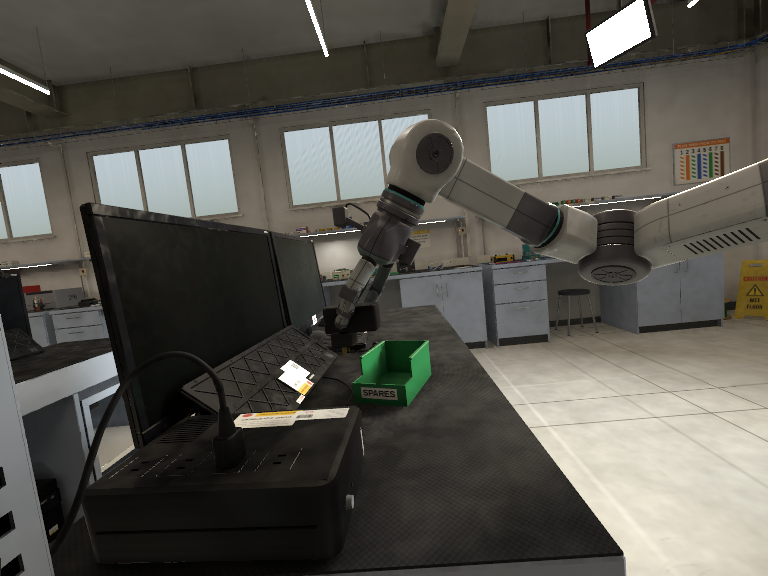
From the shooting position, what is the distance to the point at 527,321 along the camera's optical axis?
140.64 inches

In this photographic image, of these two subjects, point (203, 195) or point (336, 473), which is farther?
point (203, 195)

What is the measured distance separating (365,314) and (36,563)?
0.346m

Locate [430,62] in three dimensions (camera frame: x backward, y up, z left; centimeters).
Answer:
(-393.1, 253.2, -52.2)

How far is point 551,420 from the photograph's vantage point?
2.064 metres

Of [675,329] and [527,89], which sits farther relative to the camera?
[527,89]

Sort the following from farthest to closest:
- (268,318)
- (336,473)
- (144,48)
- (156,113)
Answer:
(156,113)
(144,48)
(268,318)
(336,473)

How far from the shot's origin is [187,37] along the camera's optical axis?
352.1 centimetres

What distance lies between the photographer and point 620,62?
3556 mm

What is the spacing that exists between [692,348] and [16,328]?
449.5cm

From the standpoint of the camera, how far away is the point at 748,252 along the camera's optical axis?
4077 mm

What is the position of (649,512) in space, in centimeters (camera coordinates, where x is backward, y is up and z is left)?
(-132.1, -84.7, -100.2)

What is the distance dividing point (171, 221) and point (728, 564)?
5.863 feet

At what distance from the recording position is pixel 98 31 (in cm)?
330.7

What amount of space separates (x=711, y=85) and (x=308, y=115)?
456.9 centimetres

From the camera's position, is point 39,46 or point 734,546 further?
point 39,46

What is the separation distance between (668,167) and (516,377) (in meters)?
3.295

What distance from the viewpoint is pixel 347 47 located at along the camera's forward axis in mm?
3950

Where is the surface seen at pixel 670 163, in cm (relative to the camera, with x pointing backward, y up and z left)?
(-401.8, 142.9, -328.8)

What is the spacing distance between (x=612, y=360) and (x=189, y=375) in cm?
328.4

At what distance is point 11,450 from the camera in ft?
0.528

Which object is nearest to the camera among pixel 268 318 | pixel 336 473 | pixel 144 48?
pixel 336 473

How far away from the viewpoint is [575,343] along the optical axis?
3.492 m
